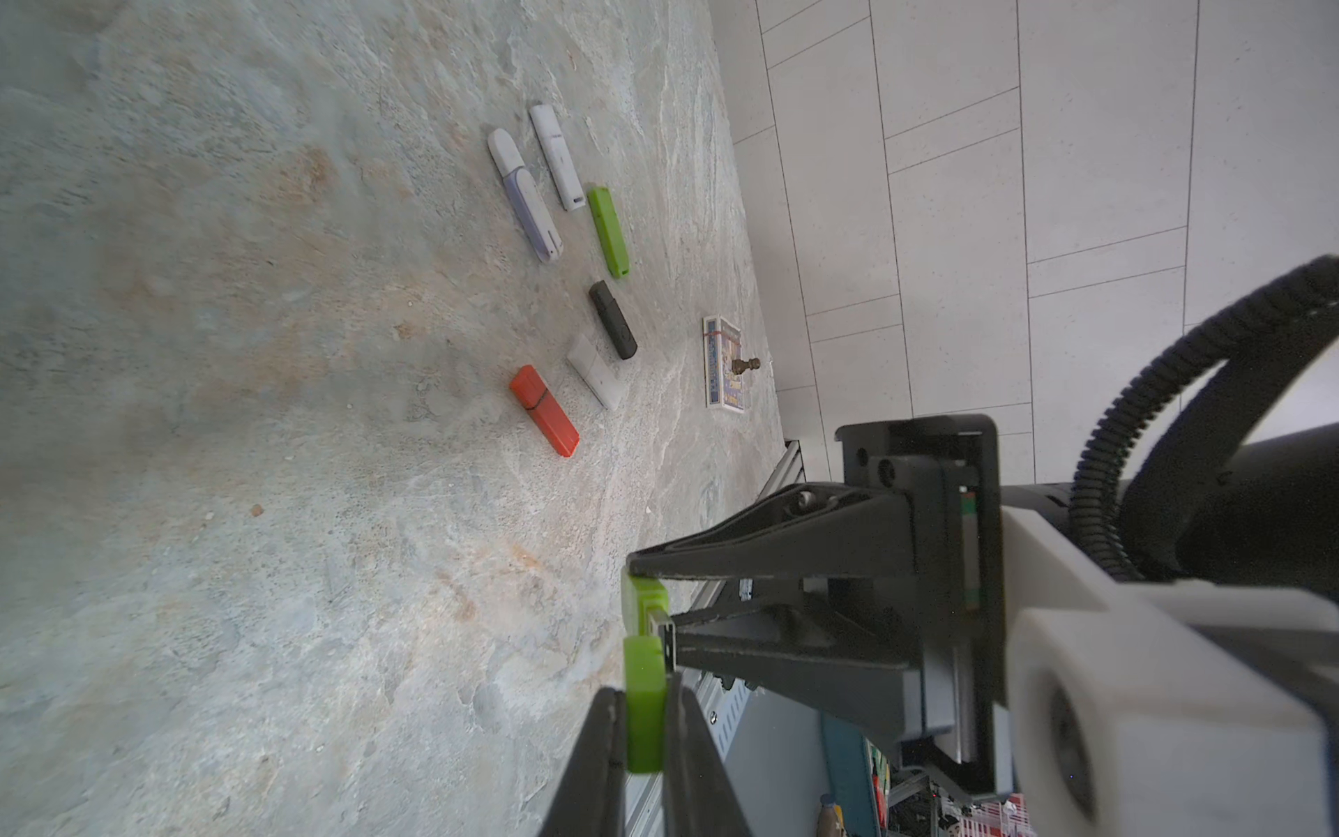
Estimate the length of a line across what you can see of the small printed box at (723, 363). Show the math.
Real span ≈ 8.5 cm
Edges: (720, 317), (726, 409)
Apparent span = √((726 - 720)² + (409 - 317)²) = 92 px
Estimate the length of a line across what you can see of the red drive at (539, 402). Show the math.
Real span ≈ 5.4 cm
Edges: (518, 372), (574, 450)
Apparent span = √((574 - 518)² + (450 - 372)²) = 96 px
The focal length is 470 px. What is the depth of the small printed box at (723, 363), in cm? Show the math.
Distance = focal length × real span / apparent span = 470 × 8.5 / 92 = 43.4 cm
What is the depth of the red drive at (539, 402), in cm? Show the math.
Distance = focal length × real span / apparent span = 470 × 5.4 / 96 = 26.4 cm
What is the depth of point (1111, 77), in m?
0.46
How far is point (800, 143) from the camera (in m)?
0.59
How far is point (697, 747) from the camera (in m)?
0.07
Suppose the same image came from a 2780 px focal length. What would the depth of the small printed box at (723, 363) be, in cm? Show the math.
Distance = focal length × real span / apparent span = 2780 × 8.5 / 92 = 256.8 cm
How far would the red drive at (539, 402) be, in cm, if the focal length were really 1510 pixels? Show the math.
Distance = focal length × real span / apparent span = 1510 × 5.4 / 96 = 84.9 cm
